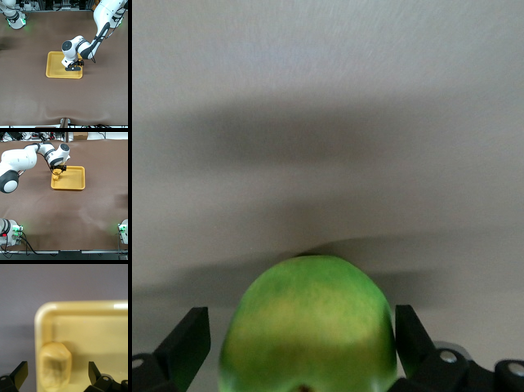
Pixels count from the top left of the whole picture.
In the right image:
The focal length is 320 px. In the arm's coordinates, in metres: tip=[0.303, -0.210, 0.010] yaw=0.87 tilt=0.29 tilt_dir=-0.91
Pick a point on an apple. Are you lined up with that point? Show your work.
Apple: at (309, 322)
Spot straight below the gripper: (305, 289)
Offset right in the image ~ 0.008 m
Offset up in the image ~ 0.025 m (as if seen from straight overhead; perspective puts the point's pixel below the landing spot)
Image right, in the arm's axes = (cos(yaw), sin(yaw)) = (cos(0.87), sin(0.87)) = (0.645, 0.764)
Image up, in the arm's axes = (-sin(yaw), cos(yaw)) = (-0.764, 0.645)
Move = offset right * image right + offset up * image up = 0.008 * (0.645, 0.764) + 0.025 * (-0.764, 0.645) = (-0.014, 0.022) m
Goal = tip + move = (0.303, -0.210) + (-0.014, 0.022) = (0.289, -0.188) m
Length of the move = sqrt((-0.014)**2 + 0.022**2) = 0.026 m
Lined up (within 0.02 m)? 0.026 >= 0.02, so no
